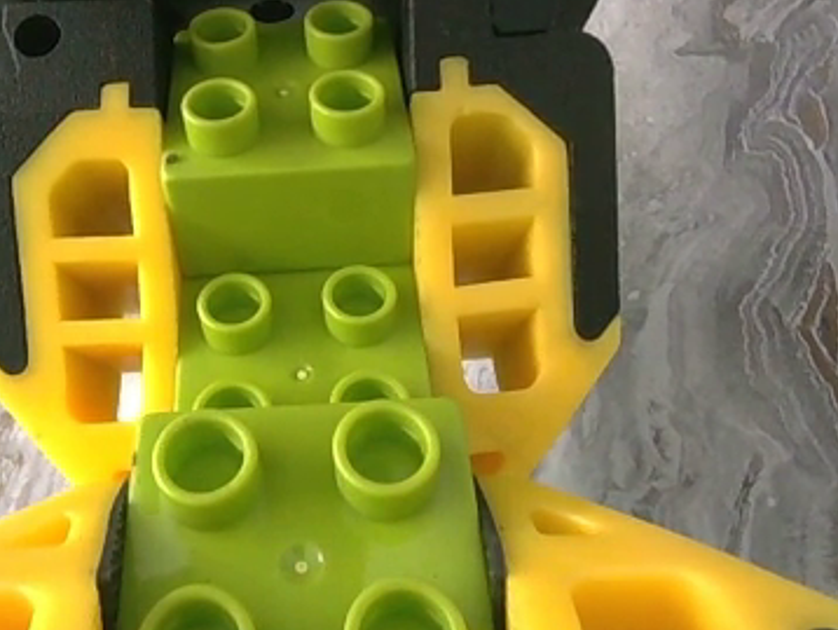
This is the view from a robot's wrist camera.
> In the wrist-mounted camera's picture, how far above or below the tool's aim does the marble at x=818, y=22 appear?
1.4cm up.
> Please report the left/right offset of the marble at x=818, y=22 from the gripper.
A. 12.7cm left B. 12.7cm right
B
> How far do I need to slide sideways to line up with the green brick at x=256, y=549?
0.4cm left.
> With 8.8cm more along my pointing direction, would I still be short of the marble at x=818, y=22?
A. No B. Yes
B
